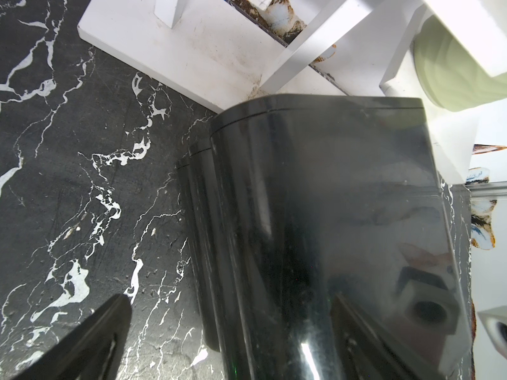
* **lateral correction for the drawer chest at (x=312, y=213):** right
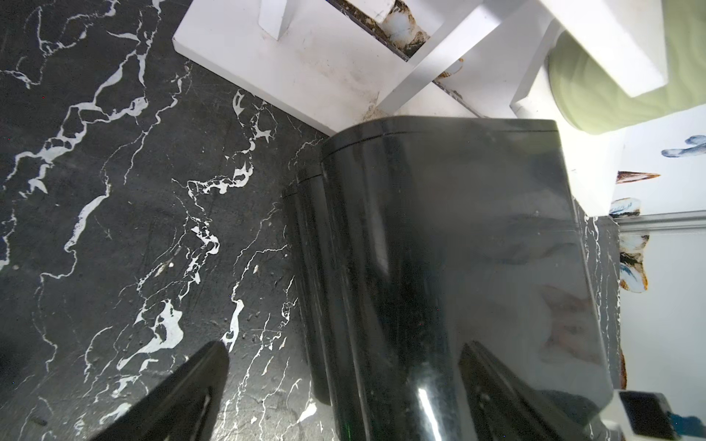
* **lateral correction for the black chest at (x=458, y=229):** right
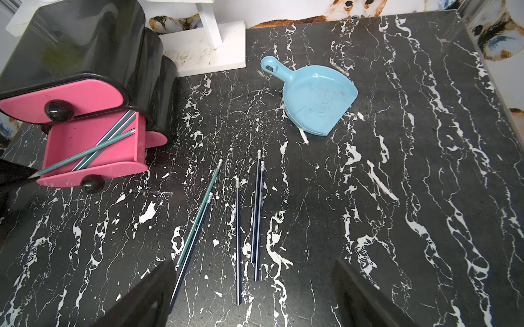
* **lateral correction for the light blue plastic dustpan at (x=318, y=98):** right
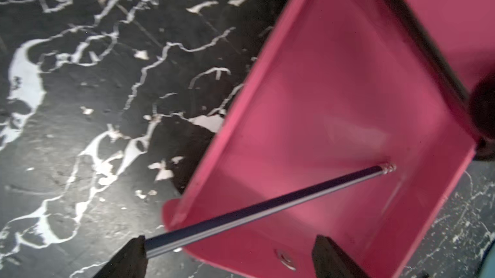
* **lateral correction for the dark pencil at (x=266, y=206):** right
